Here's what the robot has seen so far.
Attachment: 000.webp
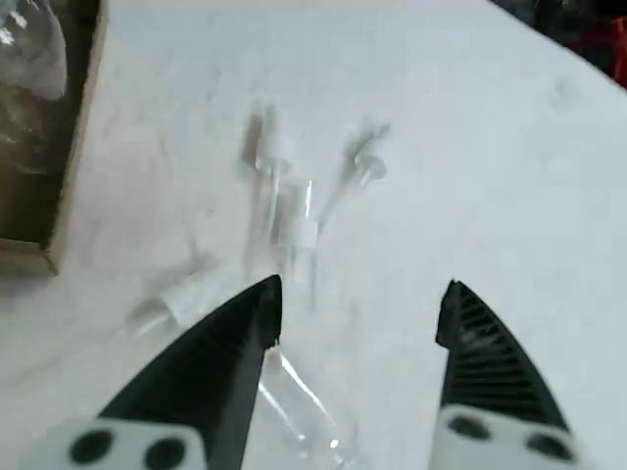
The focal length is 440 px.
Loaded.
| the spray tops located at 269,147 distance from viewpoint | 30.6 centimetres |
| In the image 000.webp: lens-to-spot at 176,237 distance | 26.2 centimetres |
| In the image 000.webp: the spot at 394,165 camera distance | 34.8 centimetres |
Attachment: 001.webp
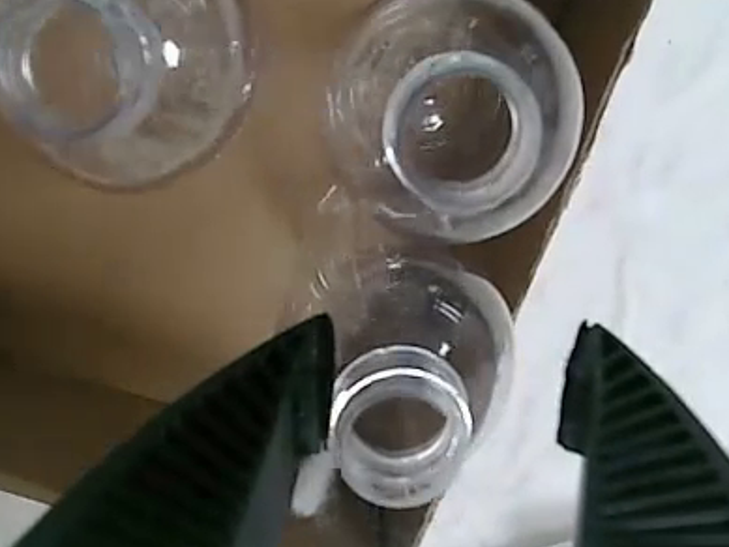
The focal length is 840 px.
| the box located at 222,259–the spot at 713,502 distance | 16.5 centimetres |
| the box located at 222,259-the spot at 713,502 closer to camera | the spot at 713,502 |
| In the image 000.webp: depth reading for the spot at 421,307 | 31.7 centimetres |
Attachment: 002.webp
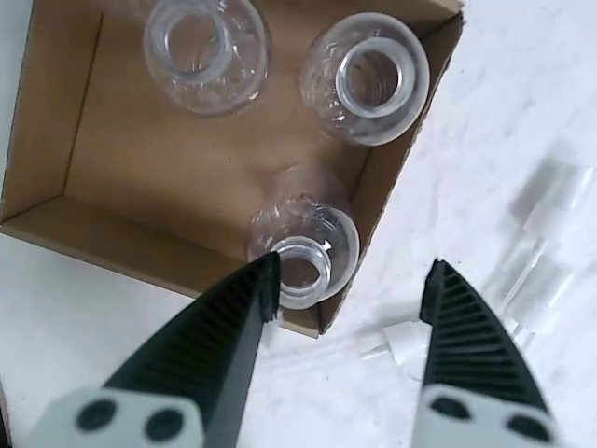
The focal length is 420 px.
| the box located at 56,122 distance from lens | 20.6 centimetres |
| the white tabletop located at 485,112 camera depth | 24.3 centimetres |
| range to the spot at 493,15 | 23.2 centimetres |
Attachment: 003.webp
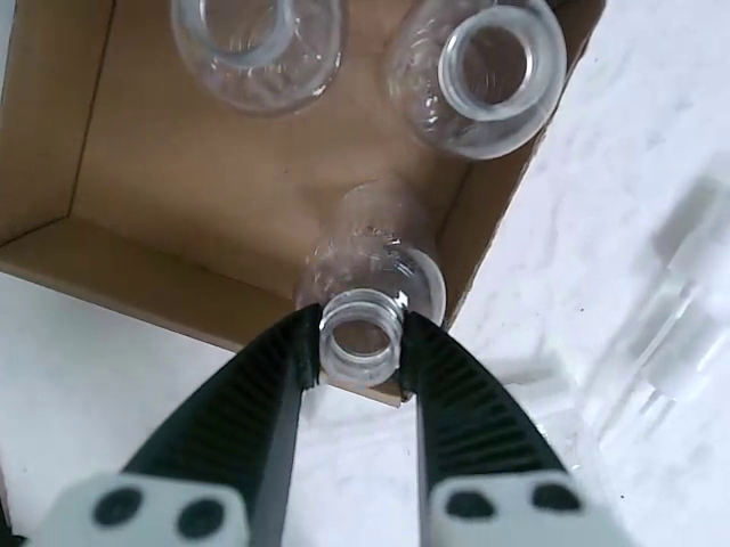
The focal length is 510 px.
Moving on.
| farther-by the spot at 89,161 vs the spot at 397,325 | 8.4 centimetres |
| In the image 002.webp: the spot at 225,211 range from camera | 24.4 centimetres |
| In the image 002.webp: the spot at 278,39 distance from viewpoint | 22.4 centimetres |
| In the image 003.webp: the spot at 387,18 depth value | 20.6 centimetres |
